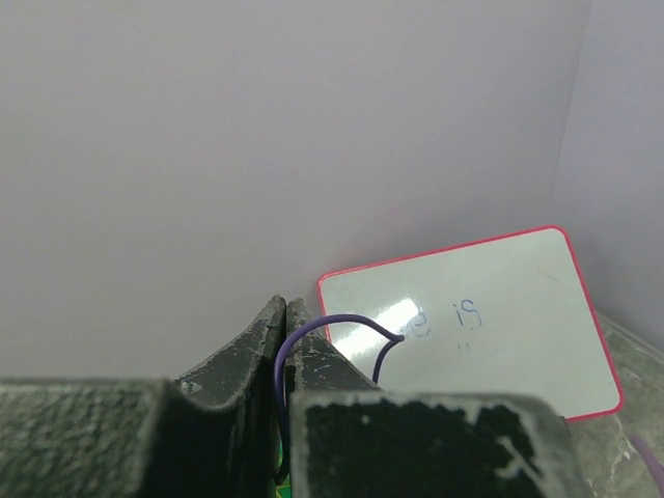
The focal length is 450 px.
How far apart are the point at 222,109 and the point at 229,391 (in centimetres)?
52.7

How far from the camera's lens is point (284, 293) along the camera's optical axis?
0.777m

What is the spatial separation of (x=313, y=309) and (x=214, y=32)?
46.1cm

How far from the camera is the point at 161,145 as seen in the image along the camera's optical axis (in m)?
0.531

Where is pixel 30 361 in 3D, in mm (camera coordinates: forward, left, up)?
(578, 409, -153)

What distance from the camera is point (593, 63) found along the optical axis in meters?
0.766

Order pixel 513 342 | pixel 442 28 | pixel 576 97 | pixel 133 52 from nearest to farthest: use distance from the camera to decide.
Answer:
1. pixel 133 52
2. pixel 442 28
3. pixel 513 342
4. pixel 576 97

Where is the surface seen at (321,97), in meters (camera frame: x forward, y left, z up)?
(0.605, 0.015, 0.205)

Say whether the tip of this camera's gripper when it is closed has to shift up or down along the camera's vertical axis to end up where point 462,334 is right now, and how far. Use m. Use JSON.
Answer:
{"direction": "down", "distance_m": 0.118}

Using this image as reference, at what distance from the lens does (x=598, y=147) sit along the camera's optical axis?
81.6cm

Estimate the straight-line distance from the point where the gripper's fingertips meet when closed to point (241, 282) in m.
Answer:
0.553

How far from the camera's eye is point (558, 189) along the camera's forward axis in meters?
0.924

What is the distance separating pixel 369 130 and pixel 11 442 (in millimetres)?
670

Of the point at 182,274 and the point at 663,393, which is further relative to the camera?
the point at 663,393

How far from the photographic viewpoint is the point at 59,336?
58.2 cm

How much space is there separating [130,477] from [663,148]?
0.889 meters

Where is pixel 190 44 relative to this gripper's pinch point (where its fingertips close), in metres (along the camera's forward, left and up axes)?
(0.344, 0.144, 0.248)

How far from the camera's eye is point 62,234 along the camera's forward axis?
1.717ft

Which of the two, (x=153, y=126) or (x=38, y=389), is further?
(x=153, y=126)

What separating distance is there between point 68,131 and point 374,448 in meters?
0.549

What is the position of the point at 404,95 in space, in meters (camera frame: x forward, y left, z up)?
(0.667, -0.105, 0.225)

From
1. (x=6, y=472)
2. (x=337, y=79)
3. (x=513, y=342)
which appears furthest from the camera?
(x=513, y=342)

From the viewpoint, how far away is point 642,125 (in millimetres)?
736

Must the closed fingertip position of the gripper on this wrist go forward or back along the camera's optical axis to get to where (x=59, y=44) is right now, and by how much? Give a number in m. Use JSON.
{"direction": "forward", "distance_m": 0.284}

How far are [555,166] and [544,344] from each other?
0.383m

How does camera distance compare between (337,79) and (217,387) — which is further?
(337,79)

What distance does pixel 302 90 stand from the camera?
587mm
